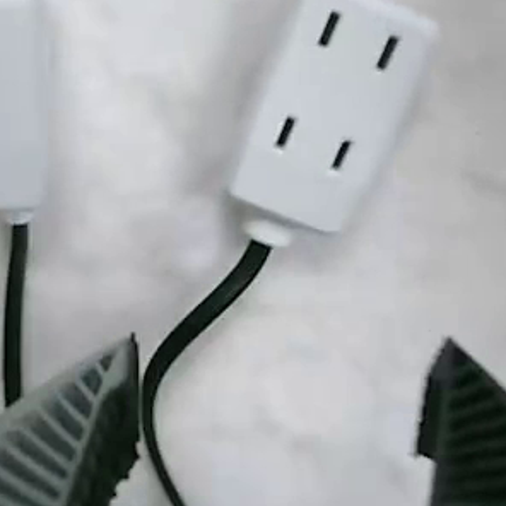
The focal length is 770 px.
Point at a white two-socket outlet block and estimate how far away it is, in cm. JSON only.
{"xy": [353, 52], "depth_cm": 14.9}
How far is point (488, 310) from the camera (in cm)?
18.0
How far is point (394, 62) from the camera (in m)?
0.149
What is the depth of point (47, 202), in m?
0.184
